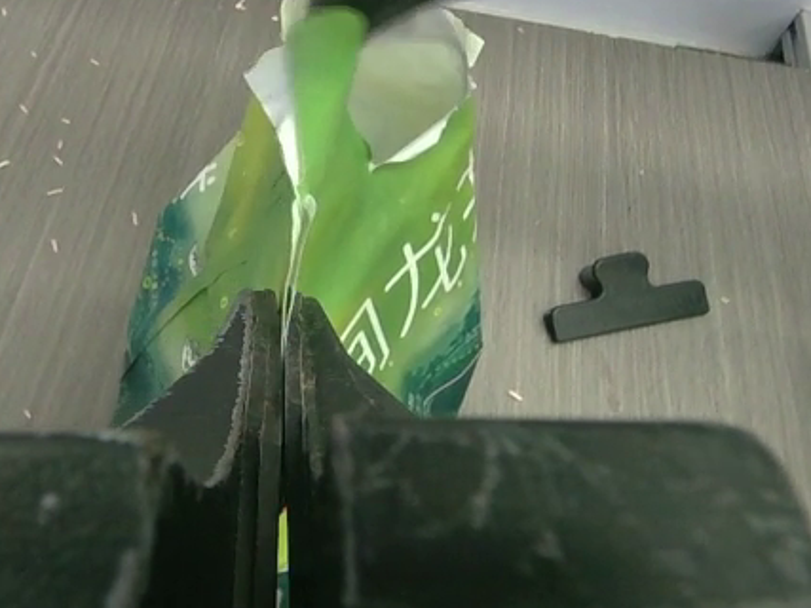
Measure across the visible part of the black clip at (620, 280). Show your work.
Real size ≈ 4.4 cm
Edge pixels: (615, 254), (629, 327)
Apparent size = √((629 − 615)² + (327 − 254)²) = 74 px
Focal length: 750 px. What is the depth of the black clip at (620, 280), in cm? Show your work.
Depth = focal length × real size ÷ apparent size = 750 × 4.4 ÷ 74 = 44.6 cm
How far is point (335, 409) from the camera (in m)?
0.087
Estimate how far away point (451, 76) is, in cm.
23.3
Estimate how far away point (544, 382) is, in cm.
42.9
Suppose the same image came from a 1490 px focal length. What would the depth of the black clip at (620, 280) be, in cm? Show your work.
Depth = focal length × real size ÷ apparent size = 1490 × 4.4 ÷ 74 = 88.6 cm
